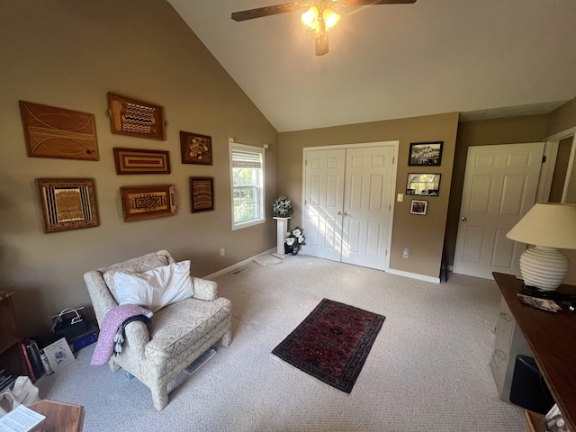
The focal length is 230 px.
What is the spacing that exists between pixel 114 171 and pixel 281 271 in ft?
8.49

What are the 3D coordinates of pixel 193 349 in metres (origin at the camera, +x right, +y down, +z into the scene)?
(-0.71, 1.01, 1.72)

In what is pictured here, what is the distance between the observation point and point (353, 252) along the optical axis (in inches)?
162

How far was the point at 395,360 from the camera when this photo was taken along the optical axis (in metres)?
1.96

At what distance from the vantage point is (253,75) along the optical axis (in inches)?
129

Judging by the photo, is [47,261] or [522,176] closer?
[47,261]

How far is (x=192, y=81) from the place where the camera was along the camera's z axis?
2.91 m

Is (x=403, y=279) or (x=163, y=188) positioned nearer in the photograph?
(x=163, y=188)

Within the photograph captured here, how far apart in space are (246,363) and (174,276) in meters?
0.96

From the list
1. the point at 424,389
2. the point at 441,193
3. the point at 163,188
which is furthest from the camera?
the point at 441,193

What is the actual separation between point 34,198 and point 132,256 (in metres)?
0.95

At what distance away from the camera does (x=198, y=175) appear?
3123 mm

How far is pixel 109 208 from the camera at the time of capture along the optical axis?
229 cm

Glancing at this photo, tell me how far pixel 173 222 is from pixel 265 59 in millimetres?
2428

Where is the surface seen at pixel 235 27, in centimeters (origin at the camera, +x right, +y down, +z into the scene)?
(-61, -219, 266)

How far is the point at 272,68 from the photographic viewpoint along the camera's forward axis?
3.12 m

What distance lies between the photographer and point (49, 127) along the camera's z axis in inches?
74.4

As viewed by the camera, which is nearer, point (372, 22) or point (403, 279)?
point (372, 22)

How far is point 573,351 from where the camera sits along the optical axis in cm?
106

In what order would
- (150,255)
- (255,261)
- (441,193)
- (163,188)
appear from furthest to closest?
(255,261) > (441,193) > (163,188) > (150,255)

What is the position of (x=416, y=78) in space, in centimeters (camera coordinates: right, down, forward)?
(155, -165, 276)

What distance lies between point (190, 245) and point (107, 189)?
1175 mm

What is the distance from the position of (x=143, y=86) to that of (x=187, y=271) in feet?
6.64
